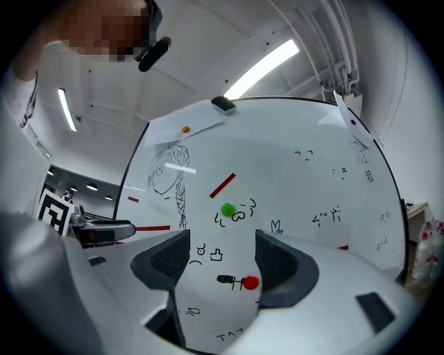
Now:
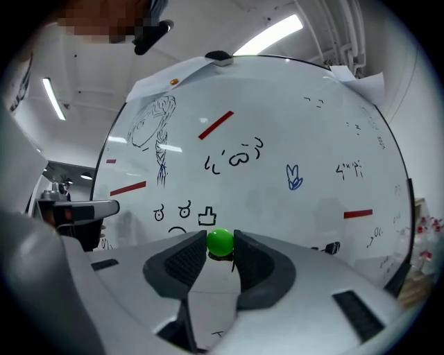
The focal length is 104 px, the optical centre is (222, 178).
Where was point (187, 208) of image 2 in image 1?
[203, 248]
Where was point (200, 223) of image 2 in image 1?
[211, 259]
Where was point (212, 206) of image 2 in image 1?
[220, 249]
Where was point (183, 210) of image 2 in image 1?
[200, 250]
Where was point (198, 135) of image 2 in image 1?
[209, 194]
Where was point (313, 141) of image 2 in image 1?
[298, 197]
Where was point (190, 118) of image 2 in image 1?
[202, 175]
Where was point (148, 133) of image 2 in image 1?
[167, 183]
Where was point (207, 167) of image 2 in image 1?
[216, 221]
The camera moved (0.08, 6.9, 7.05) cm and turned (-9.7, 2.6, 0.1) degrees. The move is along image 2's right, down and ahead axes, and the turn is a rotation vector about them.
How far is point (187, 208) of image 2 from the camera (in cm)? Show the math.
Same point in image 1: (203, 248)
Lens distortion: too large to triangulate
Depth by eye ≈ 14.0 cm
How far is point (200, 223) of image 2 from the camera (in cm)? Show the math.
Same point in image 1: (211, 259)
Lens distortion: too large to triangulate
Depth by eye ≈ 13.2 cm
